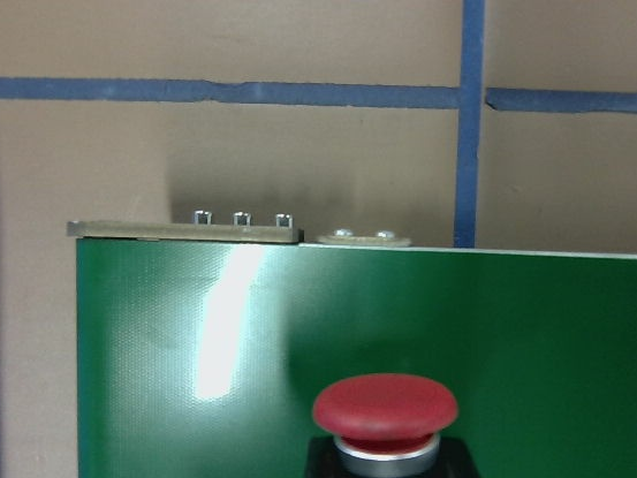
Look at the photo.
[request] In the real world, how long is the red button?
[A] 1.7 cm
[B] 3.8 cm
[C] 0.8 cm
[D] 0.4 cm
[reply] B
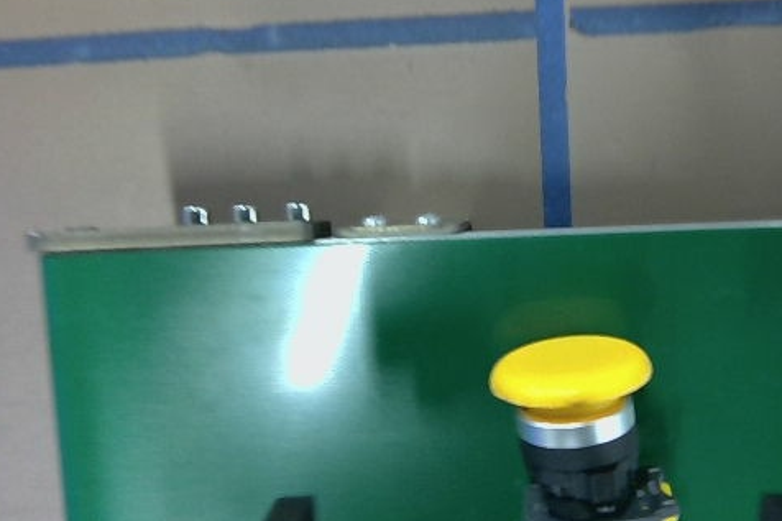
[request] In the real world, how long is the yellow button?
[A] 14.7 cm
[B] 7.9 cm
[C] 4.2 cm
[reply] C
